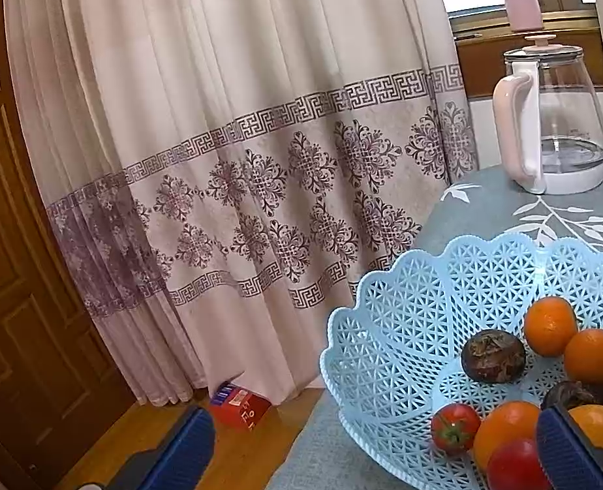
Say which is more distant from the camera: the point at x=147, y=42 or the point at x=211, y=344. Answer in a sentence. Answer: In terms of distance to the camera, between the point at x=147, y=42 and the point at x=211, y=344 the larger belongs to the point at x=211, y=344.
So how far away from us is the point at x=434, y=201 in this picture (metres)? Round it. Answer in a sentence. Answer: The z-distance from the camera to the point at x=434, y=201 is 0.7 m.
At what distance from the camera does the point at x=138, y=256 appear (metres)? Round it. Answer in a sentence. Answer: The distance between the lens and the point at x=138, y=256 is 1.3 m.
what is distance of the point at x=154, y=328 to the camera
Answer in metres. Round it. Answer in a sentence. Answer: Measured from the camera, the point at x=154, y=328 is 1.4 m away.
